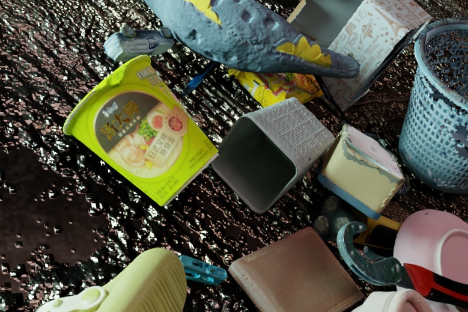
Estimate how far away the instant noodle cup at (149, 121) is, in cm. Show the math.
Endpoints: (96, 85), (190, 182)
Actual span ≈ 13.5 cm
Span in pixels = √((190 − 96)² + (182 − 85)²) = 135 px
Focal length ≈ 550 px
Depth = focal length × actual span ÷ span in pixels = 550 × 13.5 ÷ 135 = 55.0 cm
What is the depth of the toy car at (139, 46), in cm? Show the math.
Endpoints: (103, 47), (171, 33)
Actual span ≈ 8.5 cm
Span in pixels = √((171 − 103)² + (47 − 33)²) = 69 px
Depth = focal length × actual span ÷ span in pixels = 550 × 8.5 ÷ 69 = 67.8 cm
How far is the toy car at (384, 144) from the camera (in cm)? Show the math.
Endpoints: (375, 133), (405, 194)
Actual span ≈ 9.7 cm
Span in pixels = √((405 − 375)² + (194 − 133)²) = 68 px
Depth = focal length × actual span ÷ span in pixels = 550 × 9.7 ÷ 68 = 78.5 cm
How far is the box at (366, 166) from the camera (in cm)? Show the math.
Endpoints: (329, 149), (395, 194)
Actual span ≈ 9.8 cm
Span in pixels = √((395 − 329)² + (194 − 149)²) = 80 px
Depth = focal length × actual span ÷ span in pixels = 550 × 9.8 ÷ 80 = 67.4 cm
